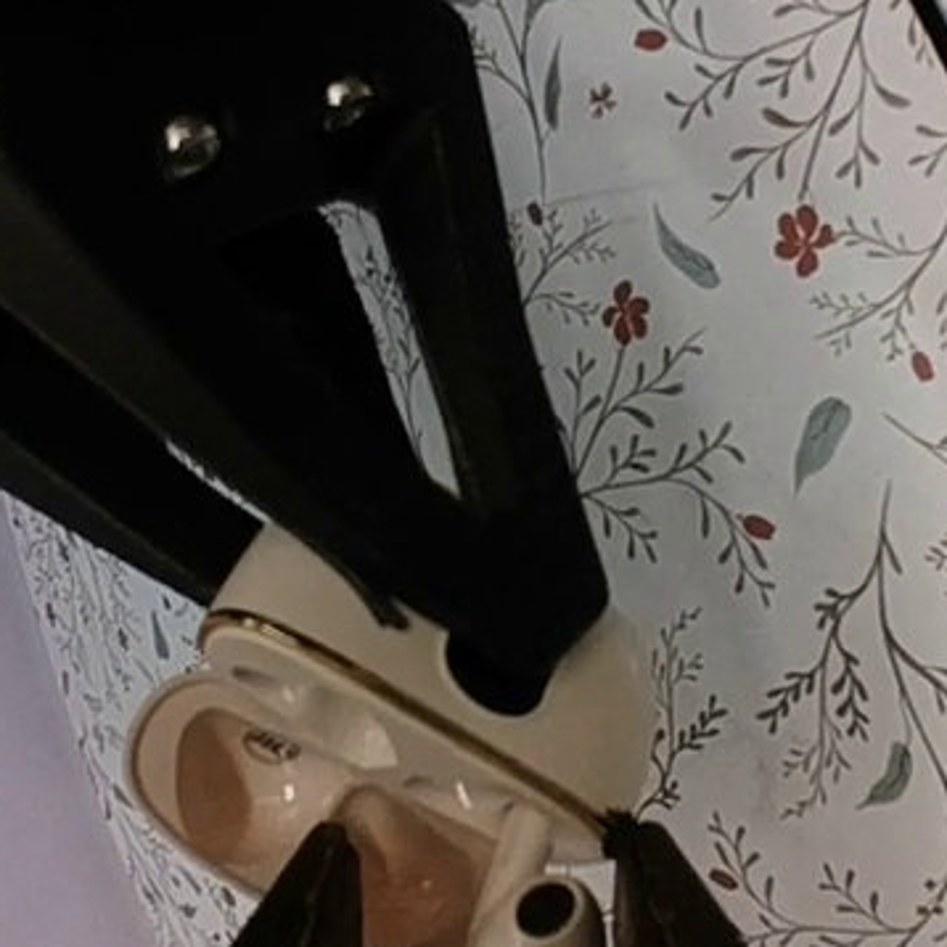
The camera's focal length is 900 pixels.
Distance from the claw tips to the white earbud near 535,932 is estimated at 0.4in.
